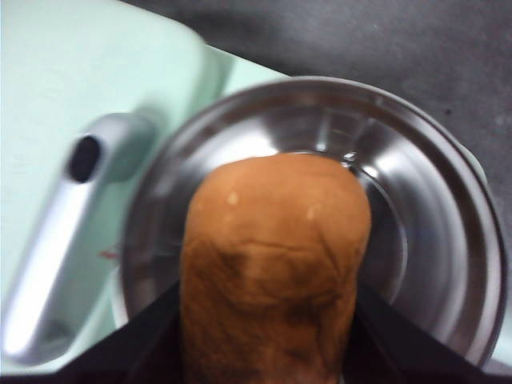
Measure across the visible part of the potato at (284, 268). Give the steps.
True size ≈ 4.2 cm
Opposite edges: (180, 268), (358, 268)
Size in the image = 358 − 180 = 178 px
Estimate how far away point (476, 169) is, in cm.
13.3
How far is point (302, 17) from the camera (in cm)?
28.4
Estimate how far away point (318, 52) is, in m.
0.282
